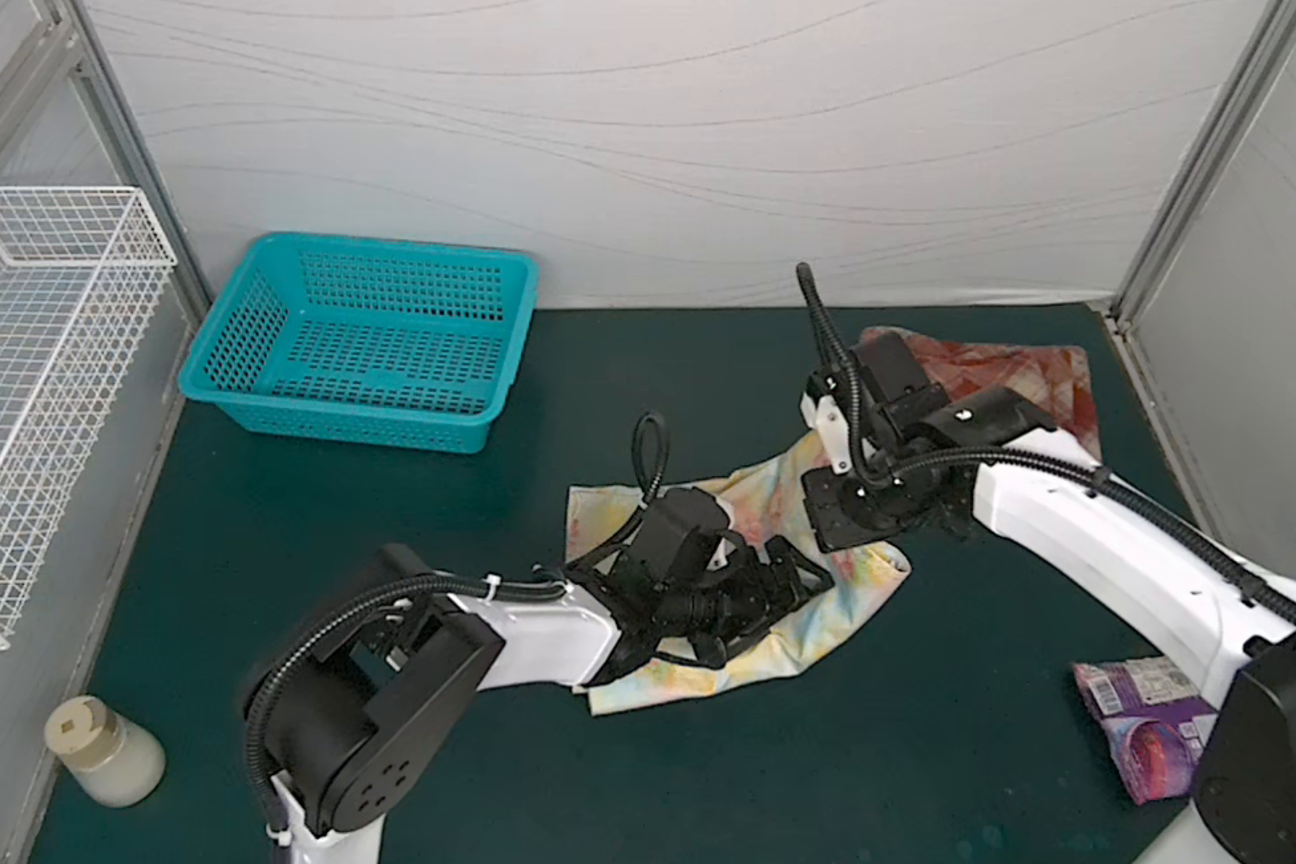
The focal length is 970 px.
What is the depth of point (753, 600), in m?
0.820
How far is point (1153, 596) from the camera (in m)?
0.512
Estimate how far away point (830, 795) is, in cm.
87.2
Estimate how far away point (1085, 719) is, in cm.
90.2
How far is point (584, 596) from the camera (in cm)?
69.9
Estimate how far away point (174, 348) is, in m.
1.170
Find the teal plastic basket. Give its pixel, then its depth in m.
(356, 342), 1.205 m
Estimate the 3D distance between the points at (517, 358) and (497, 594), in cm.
51.5
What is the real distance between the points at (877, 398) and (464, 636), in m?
0.332
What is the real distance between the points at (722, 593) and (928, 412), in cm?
24.5
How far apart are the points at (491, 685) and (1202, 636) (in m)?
0.364
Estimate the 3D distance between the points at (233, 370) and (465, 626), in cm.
70.7
